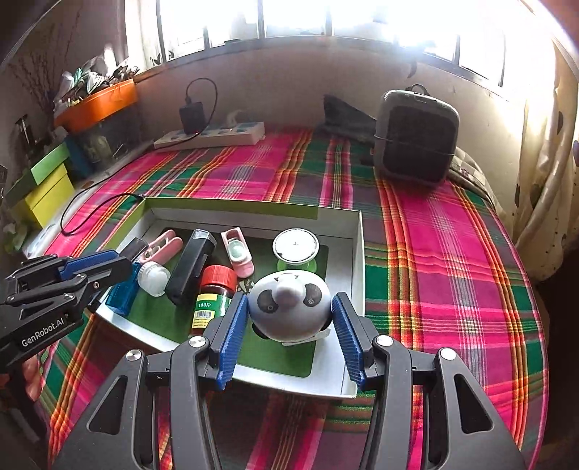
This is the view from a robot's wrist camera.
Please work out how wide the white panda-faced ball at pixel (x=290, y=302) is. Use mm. 43 millimeters
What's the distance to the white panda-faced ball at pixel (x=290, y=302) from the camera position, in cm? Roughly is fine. 11 centimeters or so.
